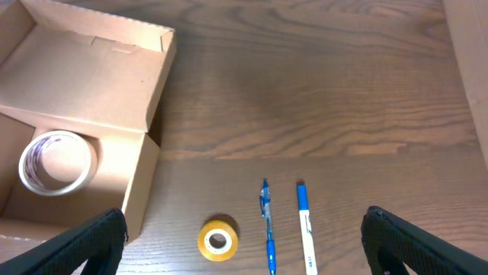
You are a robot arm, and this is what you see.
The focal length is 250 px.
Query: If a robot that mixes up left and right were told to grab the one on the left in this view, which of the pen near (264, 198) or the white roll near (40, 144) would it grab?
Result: the pen
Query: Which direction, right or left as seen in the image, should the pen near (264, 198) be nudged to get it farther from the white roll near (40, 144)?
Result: right
